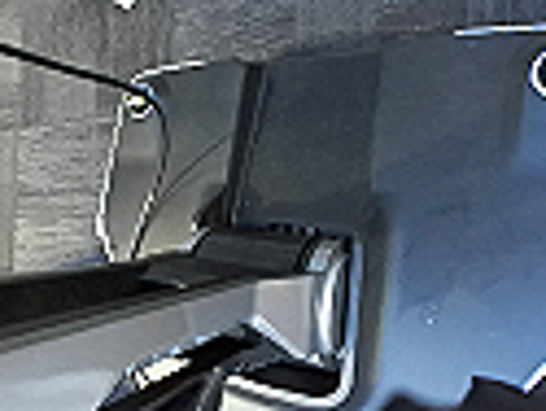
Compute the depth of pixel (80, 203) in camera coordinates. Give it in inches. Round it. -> About 41 inches.
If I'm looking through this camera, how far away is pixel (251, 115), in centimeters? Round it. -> I'd say 49 centimeters.
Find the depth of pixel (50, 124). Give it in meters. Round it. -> The depth is 1.11 meters.
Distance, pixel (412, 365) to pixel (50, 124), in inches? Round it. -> Around 45 inches, point to point.
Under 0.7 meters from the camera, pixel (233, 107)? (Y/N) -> Y
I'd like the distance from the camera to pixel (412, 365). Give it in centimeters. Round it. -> Its depth is about 36 centimeters.
